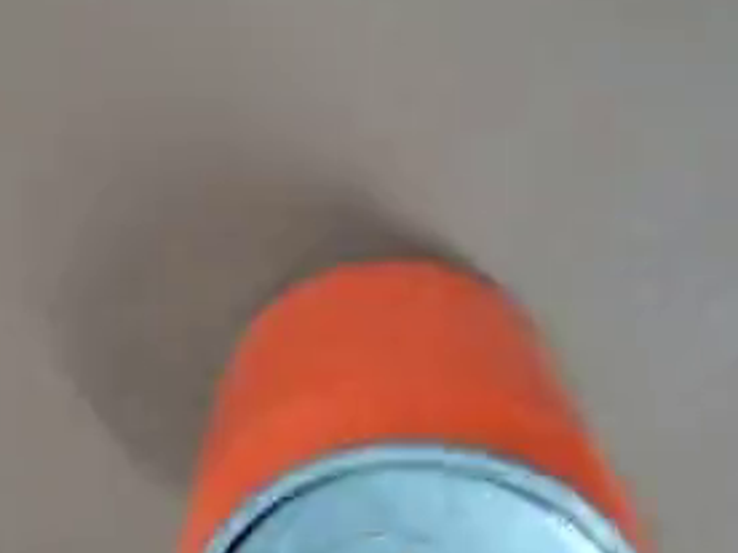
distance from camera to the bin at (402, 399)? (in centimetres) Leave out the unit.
35.8

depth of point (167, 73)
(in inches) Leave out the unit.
19.4

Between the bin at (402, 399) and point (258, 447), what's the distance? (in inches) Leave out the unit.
2.1

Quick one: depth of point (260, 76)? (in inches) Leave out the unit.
19.5

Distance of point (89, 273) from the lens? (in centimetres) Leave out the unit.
51.8

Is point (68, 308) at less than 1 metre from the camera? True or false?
true

